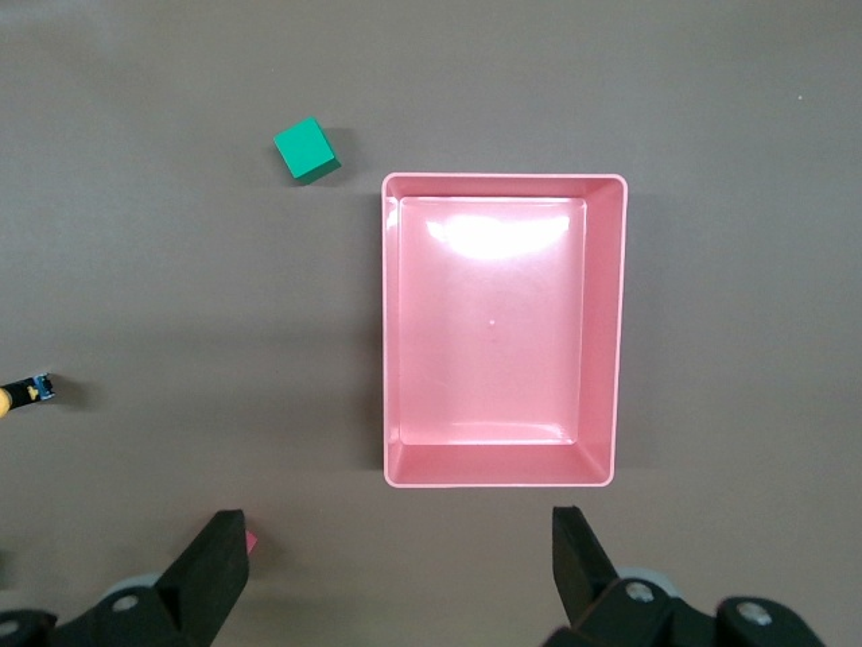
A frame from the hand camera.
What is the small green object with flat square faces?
It is a green block.

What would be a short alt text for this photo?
Pink tray and green block on grey surface

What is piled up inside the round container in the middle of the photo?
The container is rectangular rather than round, and it is empty.

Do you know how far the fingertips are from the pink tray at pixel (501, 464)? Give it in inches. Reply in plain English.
Looks like 17.4 in.

